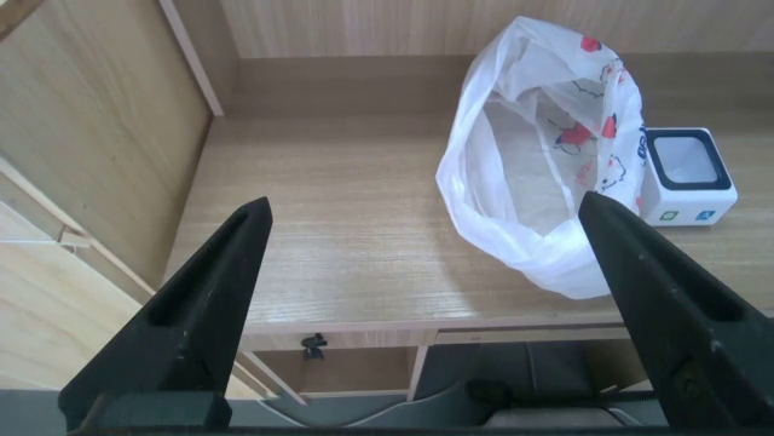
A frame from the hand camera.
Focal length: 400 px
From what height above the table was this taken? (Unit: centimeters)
It's 41.2 cm up.
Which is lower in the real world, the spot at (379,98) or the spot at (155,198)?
The spot at (379,98) is lower.
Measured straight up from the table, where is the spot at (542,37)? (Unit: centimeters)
Its height is 13.2 cm.
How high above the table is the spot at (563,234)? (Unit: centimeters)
It's 9.0 cm up.
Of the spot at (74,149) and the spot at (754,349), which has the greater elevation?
The spot at (754,349) is higher.
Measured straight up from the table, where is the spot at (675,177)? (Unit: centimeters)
Its height is 5.9 cm.
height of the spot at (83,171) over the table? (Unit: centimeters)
Its height is 13.0 cm.
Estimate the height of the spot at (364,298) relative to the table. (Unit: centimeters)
Its height is 0.0 cm.
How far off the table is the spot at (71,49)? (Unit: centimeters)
It's 20.3 cm up.
